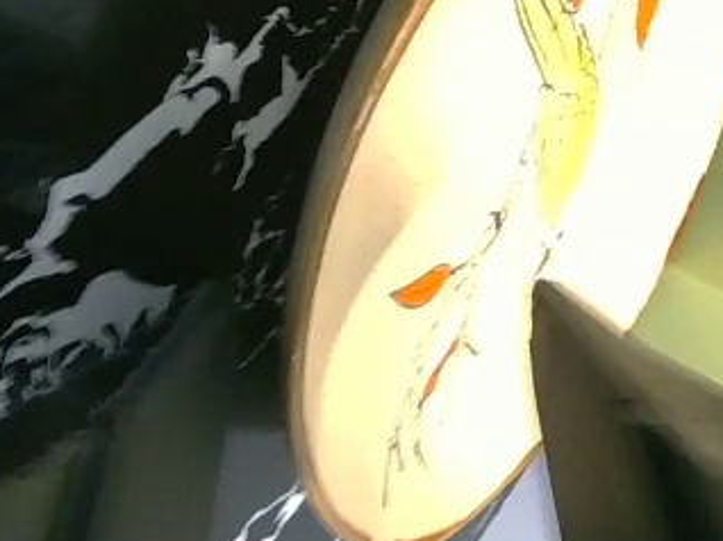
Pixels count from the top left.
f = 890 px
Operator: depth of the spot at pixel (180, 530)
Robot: 12.0 centimetres.
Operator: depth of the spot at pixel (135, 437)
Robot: 9.8 centimetres.
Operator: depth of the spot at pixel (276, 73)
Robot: 13.9 centimetres.
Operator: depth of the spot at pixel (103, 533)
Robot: 8.8 centimetres.
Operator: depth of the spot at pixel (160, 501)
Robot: 10.9 centimetres.
